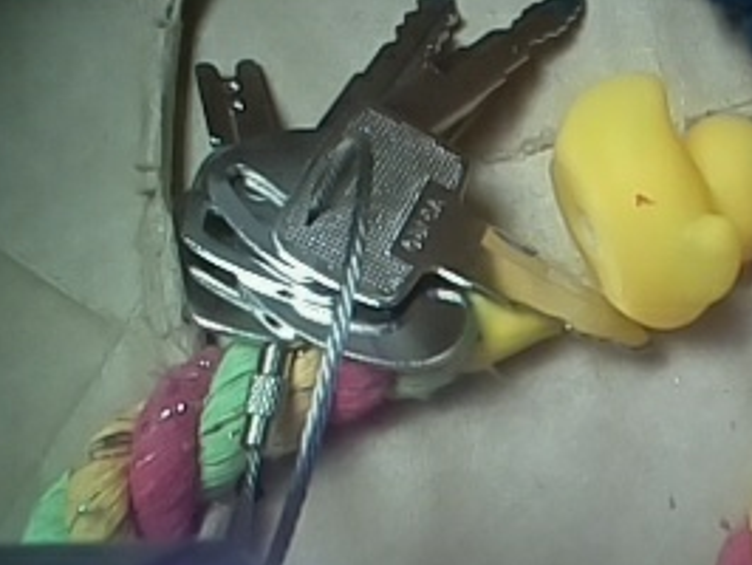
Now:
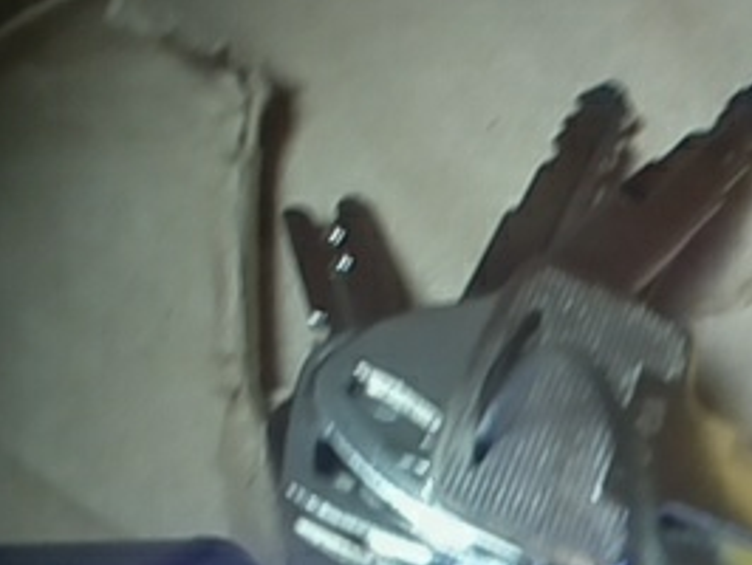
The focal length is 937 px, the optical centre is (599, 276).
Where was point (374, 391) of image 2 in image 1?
[248, 183]
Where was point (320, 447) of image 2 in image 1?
[208, 217]
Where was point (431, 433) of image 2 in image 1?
[282, 209]
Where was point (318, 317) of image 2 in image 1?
[215, 141]
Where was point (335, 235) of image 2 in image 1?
[232, 86]
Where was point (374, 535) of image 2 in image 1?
[241, 274]
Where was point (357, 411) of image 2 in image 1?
[235, 193]
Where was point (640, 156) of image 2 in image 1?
[456, 44]
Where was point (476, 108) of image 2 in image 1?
[344, 2]
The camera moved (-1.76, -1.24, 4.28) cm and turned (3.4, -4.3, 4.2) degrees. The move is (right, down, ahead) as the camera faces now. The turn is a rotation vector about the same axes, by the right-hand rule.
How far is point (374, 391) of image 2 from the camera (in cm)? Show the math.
In image 1: (248, 183)
Lens distortion: small
Without the rotation = (248, 183) rotated by (-3.4, 4.3, -4.2) degrees = (323, 263)
Disparity in y = 263 - 391 = -128 px
Pixels from centre = 263 - 276 = -13 px
Depth = (focal length * move down - pixels from centre * move ahead) / disparity = (937 * (-1.24) - (-13) * 4.28) / (-128) = (-1161.88 - (-55.64)) / (-128) = -1106.24 / (-128) = 8.6 cm
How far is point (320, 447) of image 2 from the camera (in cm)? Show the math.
In image 1: (208, 217)
Lens distortion: small
Without the rotation = (208, 217) rotated by (-3.4, 4.3, -4.2) degrees = (287, 299)
Disparity in y = 299 - 447 = -148 px
Pixels from centre = 299 - 276 = 23 px
Depth = (focal length * move down - pixels from centre * move ahead) / disparity = (937 * (-1.24) - 23 * 4.28) / (-148) = (-1161.88 - 98.44) / (-148) = -1260.32 / (-148) = 8.5 cm
